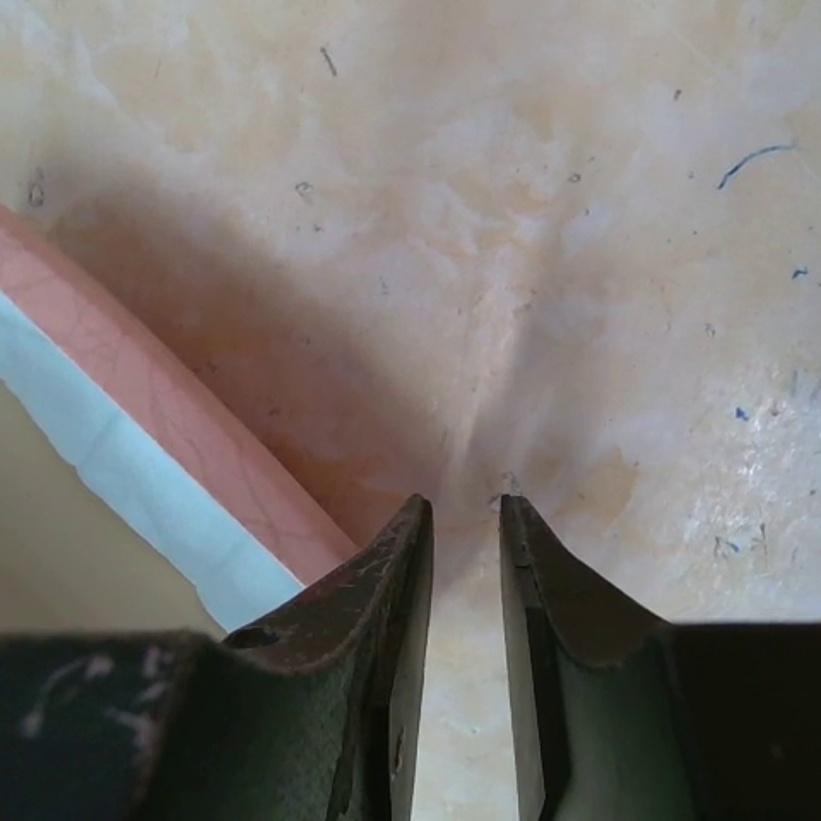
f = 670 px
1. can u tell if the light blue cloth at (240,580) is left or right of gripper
Left
